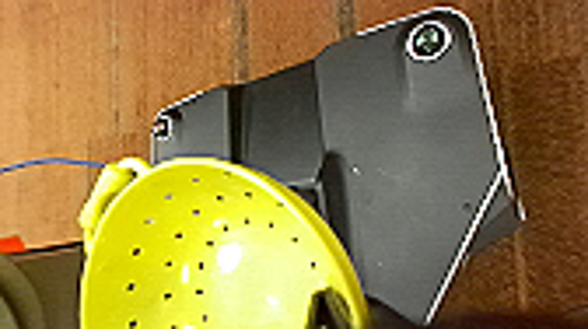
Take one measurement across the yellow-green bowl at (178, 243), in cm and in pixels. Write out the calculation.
Physical size ≈ 11.1 cm
Endpoints: (85, 243), (337, 243)
Apparent size = 337 - 85 = 252 px
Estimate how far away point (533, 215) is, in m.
0.596
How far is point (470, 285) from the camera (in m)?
0.638
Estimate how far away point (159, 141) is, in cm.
68.1
